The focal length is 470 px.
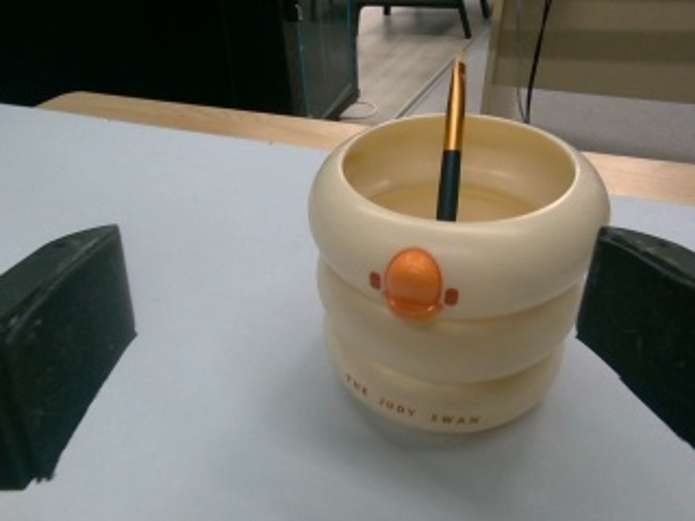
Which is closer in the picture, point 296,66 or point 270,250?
point 270,250

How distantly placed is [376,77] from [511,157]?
254.1 centimetres

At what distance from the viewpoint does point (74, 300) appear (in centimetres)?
7.2

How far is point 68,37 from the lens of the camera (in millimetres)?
1200

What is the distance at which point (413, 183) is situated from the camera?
0.21m

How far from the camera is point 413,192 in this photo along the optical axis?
211 mm

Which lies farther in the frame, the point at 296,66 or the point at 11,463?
the point at 296,66

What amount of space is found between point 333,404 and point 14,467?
0.15m

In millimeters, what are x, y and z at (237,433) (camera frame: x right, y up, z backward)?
(-46, -72, -194)

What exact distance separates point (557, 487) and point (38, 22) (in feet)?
4.68

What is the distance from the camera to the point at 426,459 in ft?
0.59

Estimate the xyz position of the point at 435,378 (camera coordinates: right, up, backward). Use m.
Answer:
(0.031, -0.042, -0.169)

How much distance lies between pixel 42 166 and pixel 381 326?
393mm

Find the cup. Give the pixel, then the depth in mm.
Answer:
[457,270], 134 mm

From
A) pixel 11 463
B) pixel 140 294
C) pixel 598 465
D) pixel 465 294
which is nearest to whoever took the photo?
pixel 11 463

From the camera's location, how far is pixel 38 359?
0.206 ft

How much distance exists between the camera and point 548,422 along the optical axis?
19.0cm

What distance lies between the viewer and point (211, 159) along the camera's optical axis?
395 millimetres
